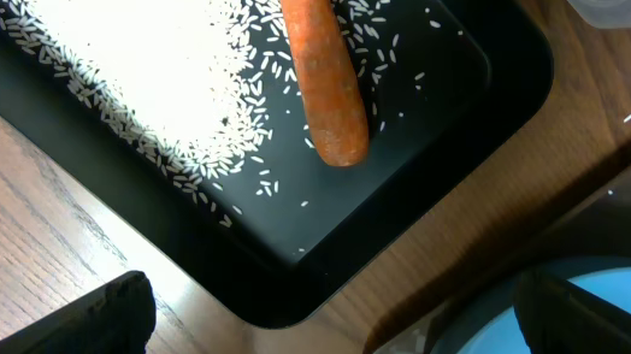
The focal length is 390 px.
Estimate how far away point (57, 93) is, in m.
0.19
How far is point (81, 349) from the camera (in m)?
0.07
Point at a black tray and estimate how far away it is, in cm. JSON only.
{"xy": [273, 279], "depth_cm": 21.9}
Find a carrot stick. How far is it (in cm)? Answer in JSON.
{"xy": [335, 113], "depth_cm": 18.1}
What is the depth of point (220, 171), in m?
0.21
